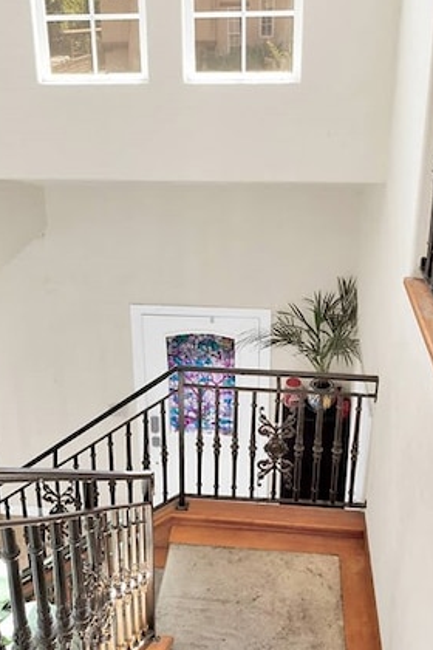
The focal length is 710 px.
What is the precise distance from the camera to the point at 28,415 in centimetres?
565

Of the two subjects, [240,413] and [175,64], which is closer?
[175,64]

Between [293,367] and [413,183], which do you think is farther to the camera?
[293,367]

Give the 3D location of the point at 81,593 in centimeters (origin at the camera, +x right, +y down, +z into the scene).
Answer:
(-42, 81, 220)

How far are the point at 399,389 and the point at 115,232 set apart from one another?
10.1ft

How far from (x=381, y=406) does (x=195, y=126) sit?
1.89 m

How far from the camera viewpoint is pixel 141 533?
2912 millimetres

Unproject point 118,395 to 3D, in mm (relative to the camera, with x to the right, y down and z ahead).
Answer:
(-858, 596, 6156)

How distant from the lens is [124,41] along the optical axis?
13.0ft

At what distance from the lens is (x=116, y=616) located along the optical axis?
8.64 ft

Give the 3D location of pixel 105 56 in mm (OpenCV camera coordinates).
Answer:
(-647, -1572, 4009)

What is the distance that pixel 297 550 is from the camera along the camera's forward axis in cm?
403

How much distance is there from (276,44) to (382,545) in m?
2.71

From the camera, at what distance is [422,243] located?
300 cm

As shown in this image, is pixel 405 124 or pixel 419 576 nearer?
pixel 419 576

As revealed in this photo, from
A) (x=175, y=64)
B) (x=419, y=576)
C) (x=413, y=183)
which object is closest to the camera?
(x=419, y=576)

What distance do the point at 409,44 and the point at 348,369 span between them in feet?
9.12

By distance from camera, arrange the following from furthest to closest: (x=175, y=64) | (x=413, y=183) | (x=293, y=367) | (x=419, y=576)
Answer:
(x=293, y=367) → (x=175, y=64) → (x=413, y=183) → (x=419, y=576)

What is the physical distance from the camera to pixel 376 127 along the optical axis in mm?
3917

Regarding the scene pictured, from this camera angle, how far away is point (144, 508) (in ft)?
9.50

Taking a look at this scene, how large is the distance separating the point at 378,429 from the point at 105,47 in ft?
8.71

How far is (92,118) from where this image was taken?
4.09 metres

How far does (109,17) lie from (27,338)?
8.94ft
